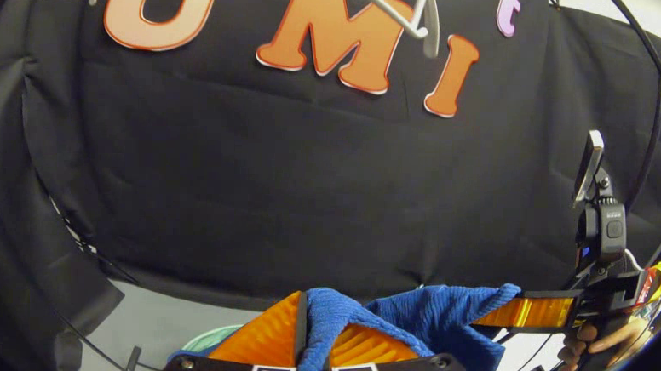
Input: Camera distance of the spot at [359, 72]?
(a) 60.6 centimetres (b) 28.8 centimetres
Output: (a)
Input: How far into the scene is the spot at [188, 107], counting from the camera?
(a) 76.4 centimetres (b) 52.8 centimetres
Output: (b)
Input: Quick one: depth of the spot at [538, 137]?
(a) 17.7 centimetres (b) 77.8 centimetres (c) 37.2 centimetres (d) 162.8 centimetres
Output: (b)
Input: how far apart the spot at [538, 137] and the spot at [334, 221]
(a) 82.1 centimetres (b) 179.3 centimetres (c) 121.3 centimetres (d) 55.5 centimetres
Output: (a)
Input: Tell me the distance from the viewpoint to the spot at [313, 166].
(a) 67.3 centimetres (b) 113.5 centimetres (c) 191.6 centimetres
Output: (a)
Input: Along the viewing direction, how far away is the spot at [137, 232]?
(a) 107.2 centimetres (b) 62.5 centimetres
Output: (b)
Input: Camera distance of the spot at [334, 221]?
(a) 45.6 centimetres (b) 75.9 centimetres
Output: (b)
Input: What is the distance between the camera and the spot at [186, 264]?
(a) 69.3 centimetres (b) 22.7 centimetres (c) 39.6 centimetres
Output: (a)
